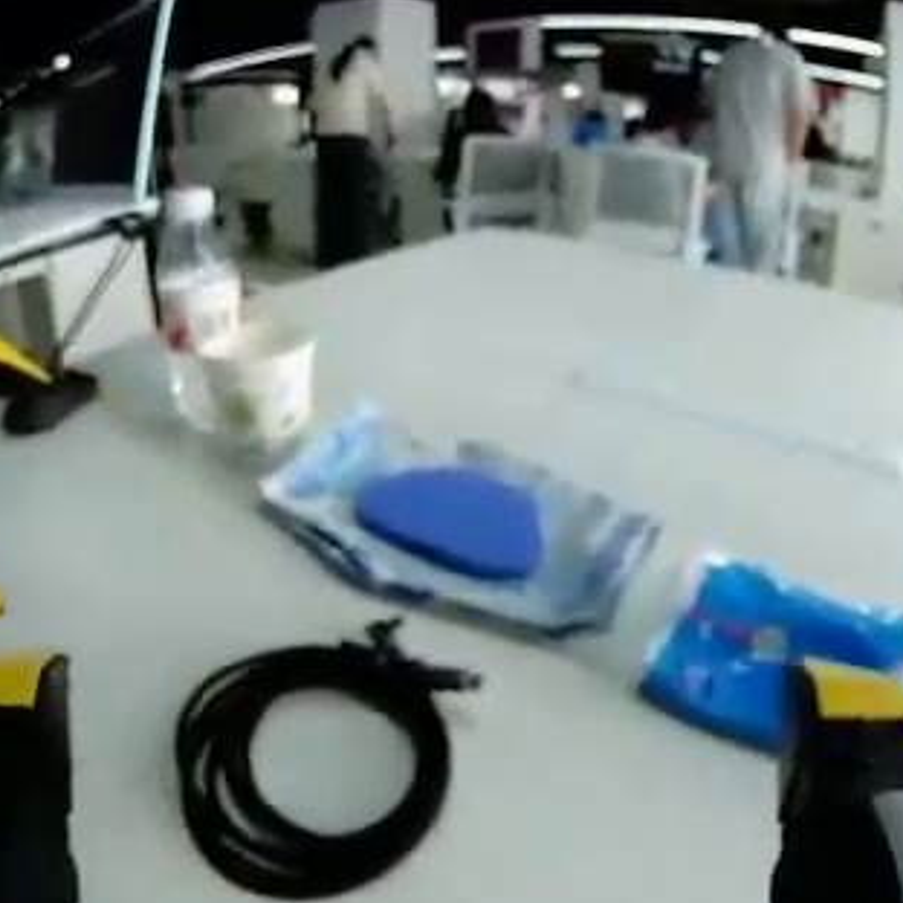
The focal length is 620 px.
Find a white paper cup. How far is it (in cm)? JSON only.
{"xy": [256, 371], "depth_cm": 36.2}
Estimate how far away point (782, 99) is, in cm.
201.3
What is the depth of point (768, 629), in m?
0.227
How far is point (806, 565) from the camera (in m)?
0.289
